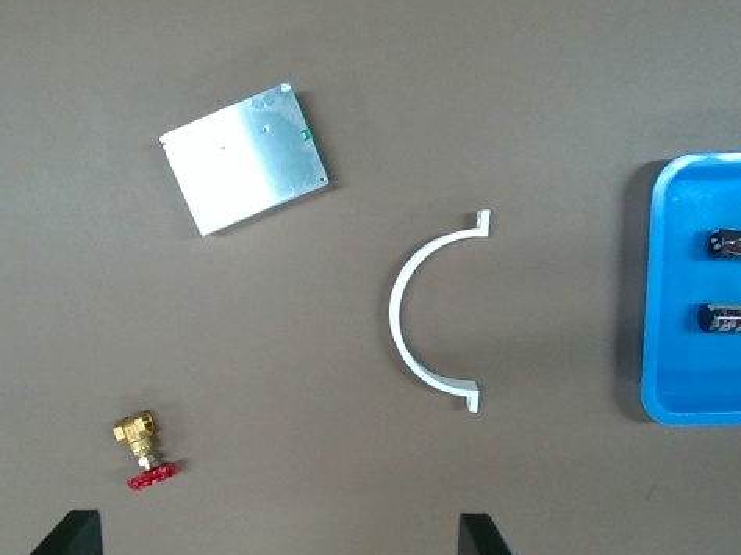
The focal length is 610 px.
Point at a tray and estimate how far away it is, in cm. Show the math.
Position in the image: (704, 377)
Opposite edges: (726, 153), (726, 422)
Size in pixels = 422 − 153 = 269 px
Physical size ≈ 26.0 cm
Distance = focal length × physical size ÷ size in pixels = 610 × 26.0 ÷ 269 = 59.0 cm
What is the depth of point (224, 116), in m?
0.551
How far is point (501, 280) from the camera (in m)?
0.608
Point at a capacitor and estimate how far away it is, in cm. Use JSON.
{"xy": [716, 318], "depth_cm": 57.8}
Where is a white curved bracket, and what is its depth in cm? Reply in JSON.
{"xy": [460, 388], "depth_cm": 60.6}
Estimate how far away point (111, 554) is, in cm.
66.9
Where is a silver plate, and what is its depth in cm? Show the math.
Position in the image: (244, 158)
Opposite edges: (180, 187), (309, 132)
Size in pixels = √((309 − 180)² + (187 − 132)²) = 140 px
Physical size ≈ 13.0 cm
Distance = focal length × physical size ÷ size in pixels = 610 × 13.0 ÷ 140 = 56.6 cm
